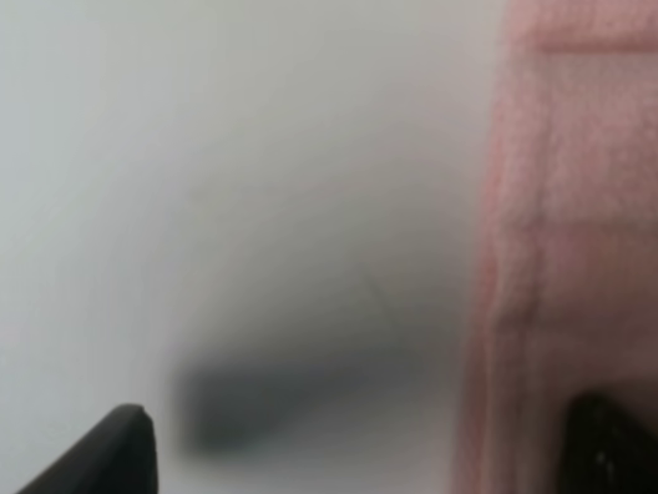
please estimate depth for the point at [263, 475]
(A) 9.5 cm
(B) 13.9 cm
(B) 13.9 cm
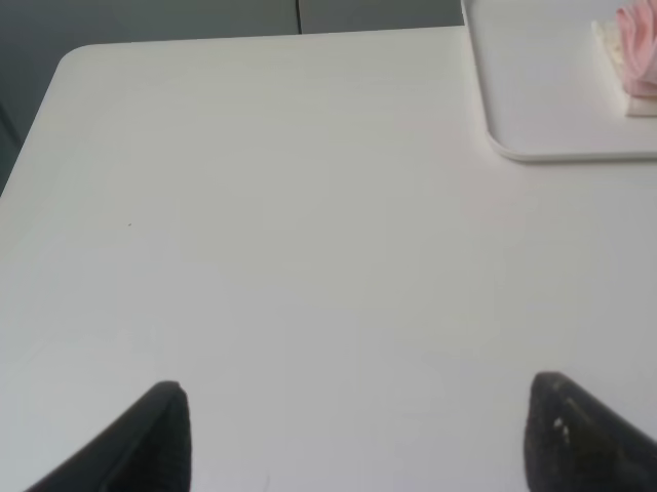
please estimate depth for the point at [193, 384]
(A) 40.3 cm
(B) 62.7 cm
(A) 40.3 cm
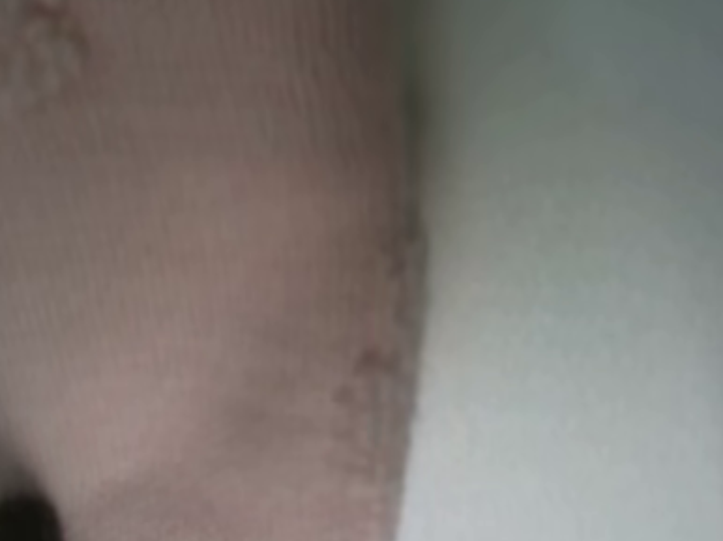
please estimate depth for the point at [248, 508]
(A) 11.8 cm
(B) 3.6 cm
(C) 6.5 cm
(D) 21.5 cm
(A) 11.8 cm
